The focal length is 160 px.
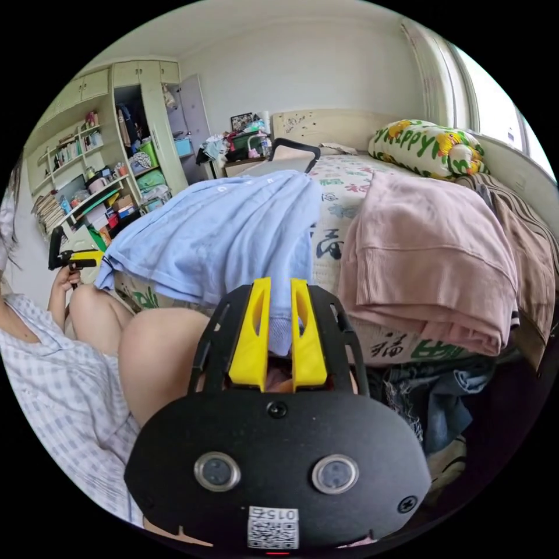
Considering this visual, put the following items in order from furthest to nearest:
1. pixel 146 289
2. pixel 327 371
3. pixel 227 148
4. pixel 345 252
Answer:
1. pixel 227 148
2. pixel 146 289
3. pixel 345 252
4. pixel 327 371

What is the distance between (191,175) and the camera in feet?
7.657

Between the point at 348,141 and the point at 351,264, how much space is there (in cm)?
228.1

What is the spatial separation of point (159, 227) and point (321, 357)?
0.601 meters

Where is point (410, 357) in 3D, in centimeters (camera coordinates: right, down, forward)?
(24.1, 13.8, 23.1)

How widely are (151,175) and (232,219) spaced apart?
2.486 m

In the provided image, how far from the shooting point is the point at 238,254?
26.6 centimetres

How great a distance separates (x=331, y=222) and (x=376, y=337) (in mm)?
247

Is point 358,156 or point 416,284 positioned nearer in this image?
point 416,284

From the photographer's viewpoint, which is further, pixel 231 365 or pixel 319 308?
pixel 319 308

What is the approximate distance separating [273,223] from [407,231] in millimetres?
239

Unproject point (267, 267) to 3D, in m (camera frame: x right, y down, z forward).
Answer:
(-0.020, -0.023, 0.252)

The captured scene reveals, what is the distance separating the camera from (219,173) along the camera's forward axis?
1892 millimetres

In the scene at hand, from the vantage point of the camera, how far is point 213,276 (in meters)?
0.271

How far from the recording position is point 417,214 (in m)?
0.178

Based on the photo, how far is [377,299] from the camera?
0.630 ft

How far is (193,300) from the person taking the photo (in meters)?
0.291

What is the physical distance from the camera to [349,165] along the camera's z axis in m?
0.892

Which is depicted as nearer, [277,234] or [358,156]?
[277,234]

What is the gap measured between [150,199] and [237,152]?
4.076ft

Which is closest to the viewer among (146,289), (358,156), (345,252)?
(345,252)

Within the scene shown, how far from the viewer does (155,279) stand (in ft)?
0.870

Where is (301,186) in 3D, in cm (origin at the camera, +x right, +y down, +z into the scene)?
(6.8, -30.5, 46.8)
